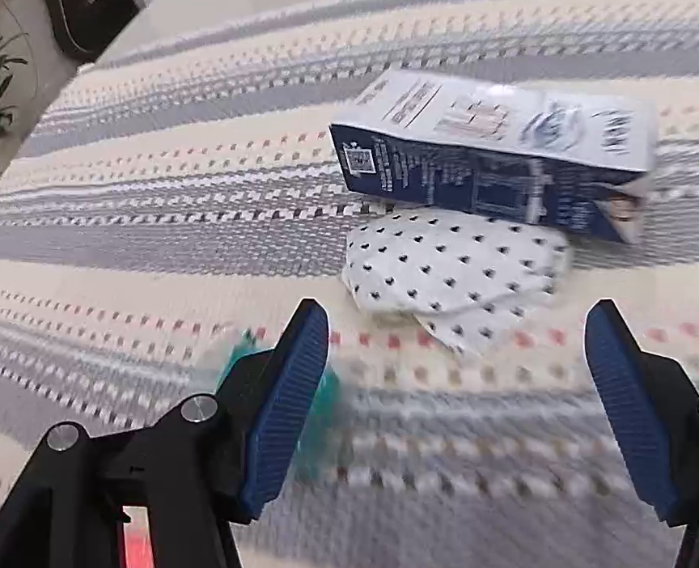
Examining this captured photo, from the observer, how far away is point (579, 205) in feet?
0.552

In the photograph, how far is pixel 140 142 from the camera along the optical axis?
355mm

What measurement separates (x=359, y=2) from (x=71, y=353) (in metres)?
0.346

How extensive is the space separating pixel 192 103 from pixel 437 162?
25.3 centimetres

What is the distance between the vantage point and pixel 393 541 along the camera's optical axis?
156 millimetres

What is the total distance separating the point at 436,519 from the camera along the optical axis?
0.510ft

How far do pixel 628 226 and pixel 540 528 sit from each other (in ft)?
0.370

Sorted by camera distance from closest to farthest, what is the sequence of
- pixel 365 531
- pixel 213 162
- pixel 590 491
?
pixel 590 491
pixel 365 531
pixel 213 162

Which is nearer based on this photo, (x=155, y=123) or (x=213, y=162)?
(x=213, y=162)

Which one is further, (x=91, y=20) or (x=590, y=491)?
(x=91, y=20)

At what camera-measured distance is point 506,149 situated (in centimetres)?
17.3

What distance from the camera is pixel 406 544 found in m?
0.155

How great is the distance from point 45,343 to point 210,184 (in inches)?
5.92

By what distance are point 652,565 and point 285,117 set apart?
30.0cm

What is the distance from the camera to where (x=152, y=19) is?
0.539 metres

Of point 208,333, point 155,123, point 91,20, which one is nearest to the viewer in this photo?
point 208,333

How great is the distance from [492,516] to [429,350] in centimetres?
6.8

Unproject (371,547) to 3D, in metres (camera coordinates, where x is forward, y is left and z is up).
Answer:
(0.158, -0.003, -0.093)

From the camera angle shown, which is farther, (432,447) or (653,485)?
(432,447)

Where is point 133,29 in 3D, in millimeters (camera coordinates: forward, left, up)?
(544, 298, 304)

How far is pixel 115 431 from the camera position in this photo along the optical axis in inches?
8.70

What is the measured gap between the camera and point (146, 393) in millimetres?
226

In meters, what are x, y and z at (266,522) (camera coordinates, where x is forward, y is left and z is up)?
(0.175, 0.036, -0.092)
